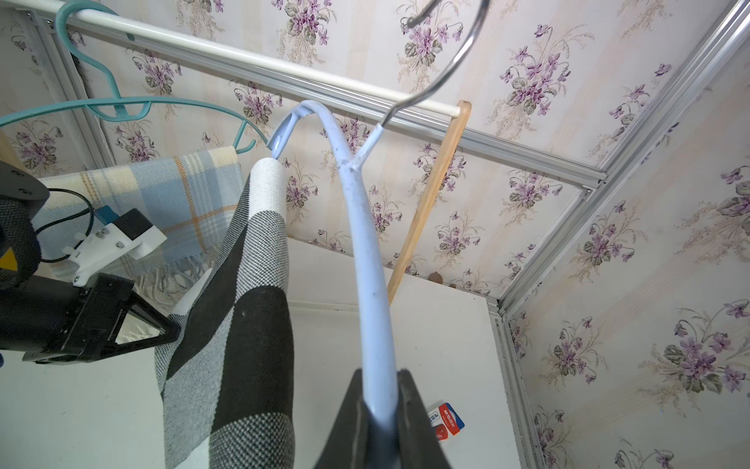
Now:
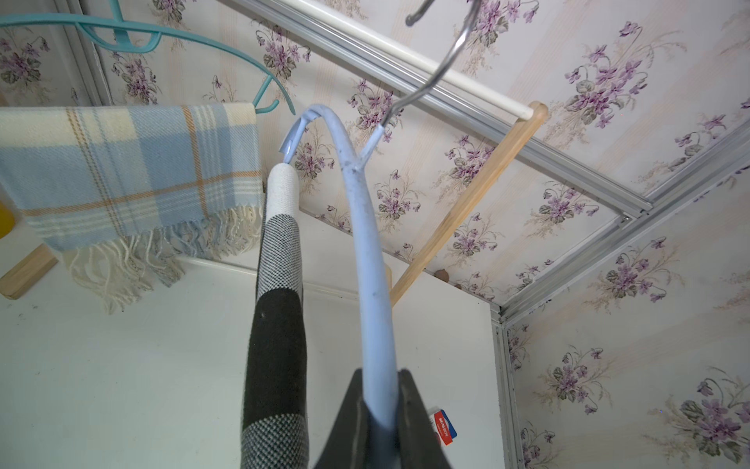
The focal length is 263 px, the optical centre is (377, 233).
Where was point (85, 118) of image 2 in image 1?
[96, 178]
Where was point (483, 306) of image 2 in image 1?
[479, 301]
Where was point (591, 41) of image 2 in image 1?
[514, 45]
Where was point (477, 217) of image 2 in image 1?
[455, 216]
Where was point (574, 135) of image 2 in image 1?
[521, 125]
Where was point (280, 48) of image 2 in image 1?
[256, 99]
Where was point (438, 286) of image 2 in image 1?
[433, 288]
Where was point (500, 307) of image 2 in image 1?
[498, 300]
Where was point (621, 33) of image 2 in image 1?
[536, 34]
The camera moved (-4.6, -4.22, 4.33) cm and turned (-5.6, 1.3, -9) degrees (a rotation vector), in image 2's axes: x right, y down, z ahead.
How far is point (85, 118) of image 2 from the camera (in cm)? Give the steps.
Match in image 1: (96, 178)
Lens distortion: small, but non-square pixels can throw off triangulation
Depth ~ 27.3 cm
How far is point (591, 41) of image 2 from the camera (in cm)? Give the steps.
Match in image 1: (514, 45)
Lens distortion: small, but non-square pixels can throw off triangulation
Depth ~ 40.8 cm
